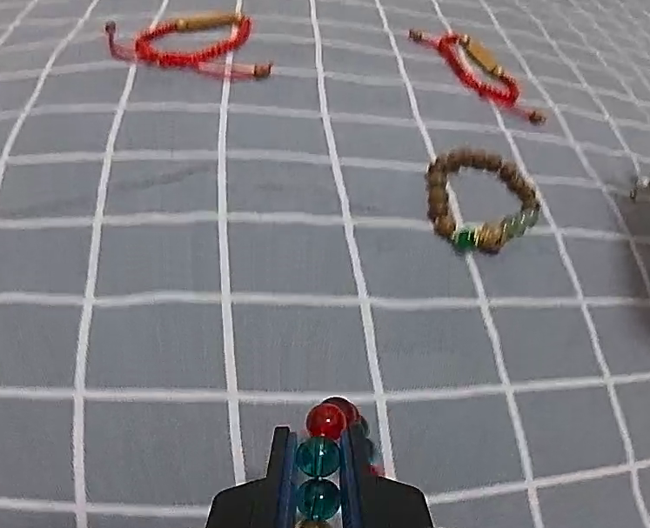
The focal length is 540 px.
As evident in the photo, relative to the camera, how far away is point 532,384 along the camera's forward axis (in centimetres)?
18.8

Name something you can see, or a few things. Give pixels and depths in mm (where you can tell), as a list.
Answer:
- brown wooden bead bracelet (481, 205)
- grey checked bedsheet (144, 314): 176 mm

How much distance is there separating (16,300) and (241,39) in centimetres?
19.6

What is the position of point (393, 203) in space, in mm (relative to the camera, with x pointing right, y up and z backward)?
(29, 26, -227)

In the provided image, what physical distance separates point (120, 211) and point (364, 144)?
0.379ft

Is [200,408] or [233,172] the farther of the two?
[233,172]

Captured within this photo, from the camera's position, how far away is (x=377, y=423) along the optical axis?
0.560ft

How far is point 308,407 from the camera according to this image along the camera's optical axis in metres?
0.169

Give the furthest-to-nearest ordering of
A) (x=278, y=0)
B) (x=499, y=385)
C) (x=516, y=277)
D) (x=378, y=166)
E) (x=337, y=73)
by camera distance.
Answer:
1. (x=278, y=0)
2. (x=337, y=73)
3. (x=378, y=166)
4. (x=516, y=277)
5. (x=499, y=385)

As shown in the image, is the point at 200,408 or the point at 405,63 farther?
the point at 405,63

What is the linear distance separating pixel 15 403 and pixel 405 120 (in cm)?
22.0

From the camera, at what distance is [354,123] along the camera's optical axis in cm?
25.9

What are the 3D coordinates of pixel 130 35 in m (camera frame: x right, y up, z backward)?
(-0.113, 0.139, -0.284)

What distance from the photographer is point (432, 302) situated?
0.660 feet

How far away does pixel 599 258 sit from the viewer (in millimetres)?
233

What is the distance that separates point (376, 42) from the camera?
1.056ft

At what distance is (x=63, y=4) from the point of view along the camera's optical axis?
307 mm

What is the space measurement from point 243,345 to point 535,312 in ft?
0.389
